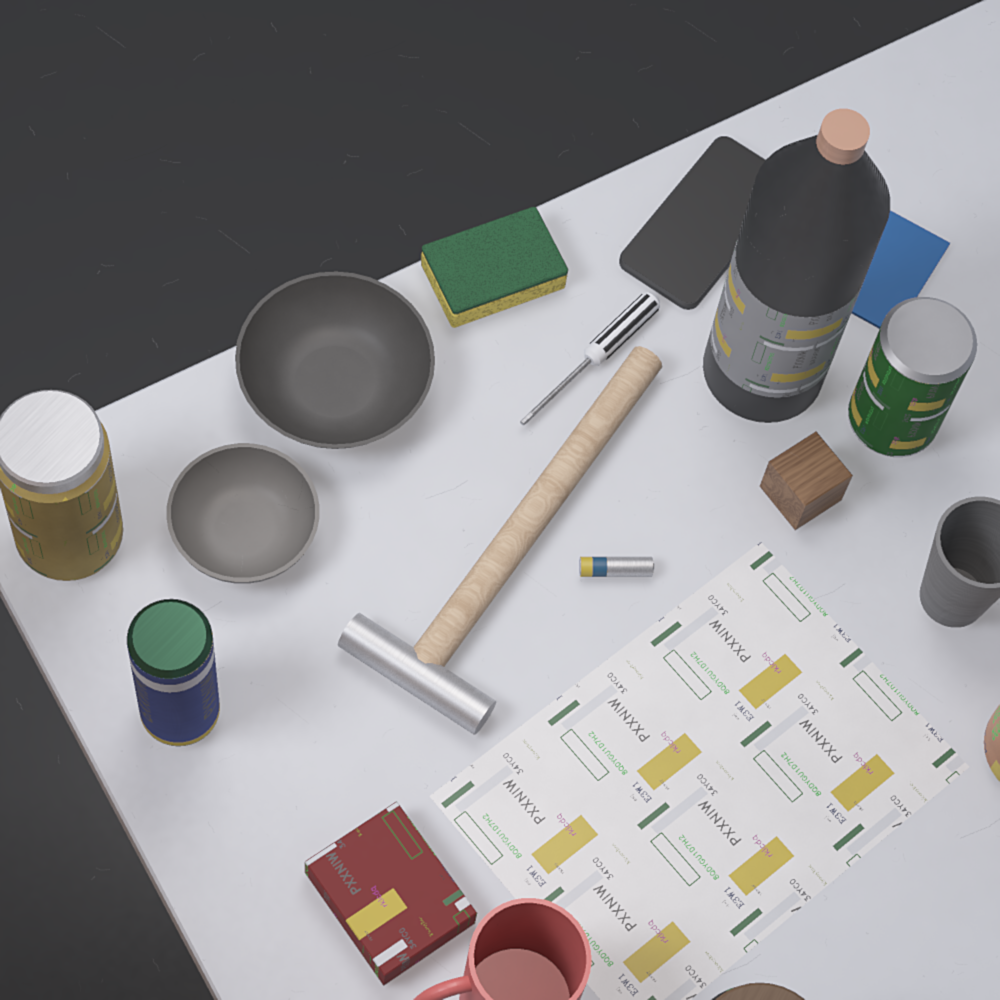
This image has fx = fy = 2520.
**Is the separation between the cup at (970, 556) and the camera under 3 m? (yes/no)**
yes

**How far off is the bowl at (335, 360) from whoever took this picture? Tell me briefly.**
1.79 m from the camera.

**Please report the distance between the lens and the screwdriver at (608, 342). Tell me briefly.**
Close to 1.79 m.

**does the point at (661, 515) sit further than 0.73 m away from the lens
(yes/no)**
yes

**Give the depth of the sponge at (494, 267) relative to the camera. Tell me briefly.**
1.80 m.

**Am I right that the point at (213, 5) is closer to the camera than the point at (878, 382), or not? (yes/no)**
no

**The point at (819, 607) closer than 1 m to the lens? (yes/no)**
no

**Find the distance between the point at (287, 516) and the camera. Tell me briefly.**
The camera is 1.73 m from the point at (287, 516).

